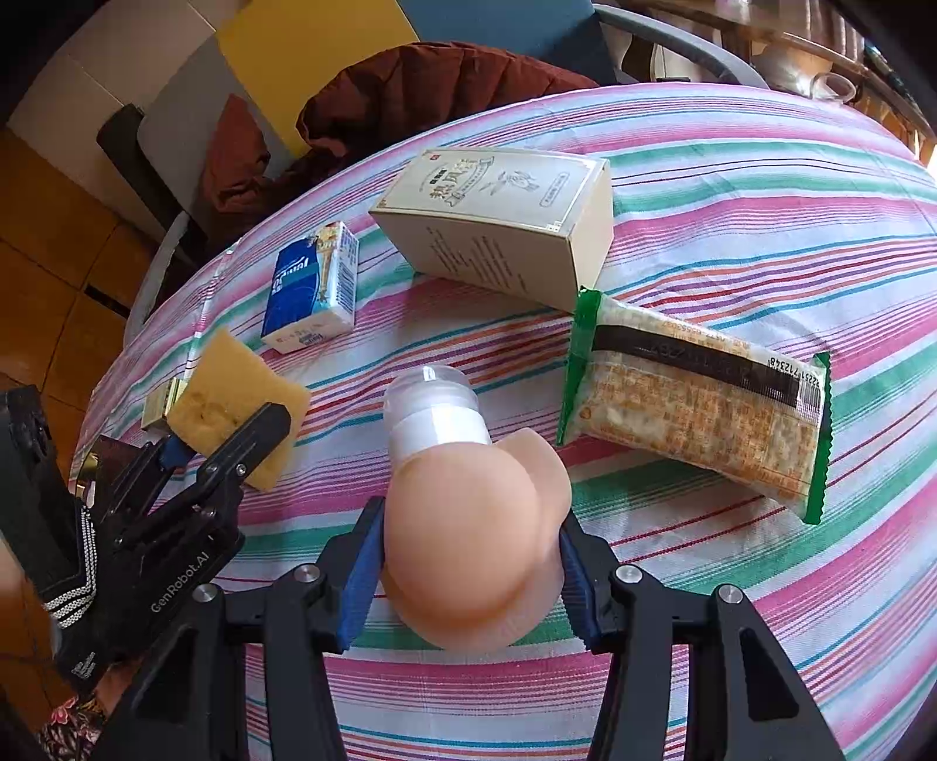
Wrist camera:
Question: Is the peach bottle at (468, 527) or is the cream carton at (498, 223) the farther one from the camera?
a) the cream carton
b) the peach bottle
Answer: a

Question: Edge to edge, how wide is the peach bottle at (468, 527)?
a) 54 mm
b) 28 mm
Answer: a

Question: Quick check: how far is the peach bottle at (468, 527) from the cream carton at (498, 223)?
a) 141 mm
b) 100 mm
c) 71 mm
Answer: b

